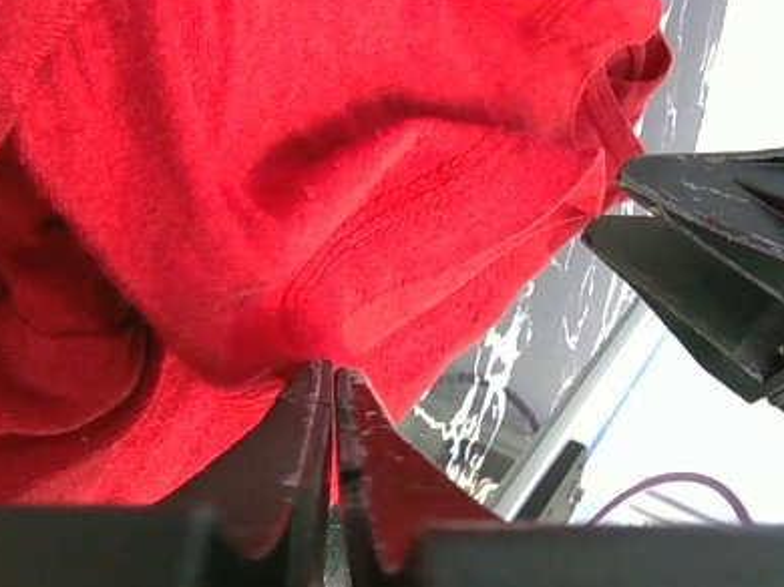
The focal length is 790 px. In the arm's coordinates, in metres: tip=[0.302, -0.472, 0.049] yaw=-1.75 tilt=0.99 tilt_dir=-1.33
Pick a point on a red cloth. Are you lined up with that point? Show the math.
Red cloth: pixel (113, 109)
Spot straight below the gripper: (332, 388)
Gap right in the picture ≈ -0.033 m
Gap up in the picture ≈ 0.060 m
Picture right, in the arm's axes = (cos(yaw), sin(yaw)) = (cos(-1.75), sin(-1.75)) = (-0.178, -0.984)
Picture up, in the arm's axes = (-sin(yaw), cos(yaw)) = (0.984, -0.178)
Move = gap right × picture right + gap up × picture up = -0.033 × (-0.178, -0.984) + 0.060 × (0.984, -0.178) = (0.065, 0.022) m
New position = tip + move = (0.302, -0.472) + (0.065, 0.022) = (0.367, -0.450) m
Distance to move = √(0.065² + 0.022²) = 0.069 m
Lined up (within 0.02 m)? 0.069 ≥ 0.02, so no
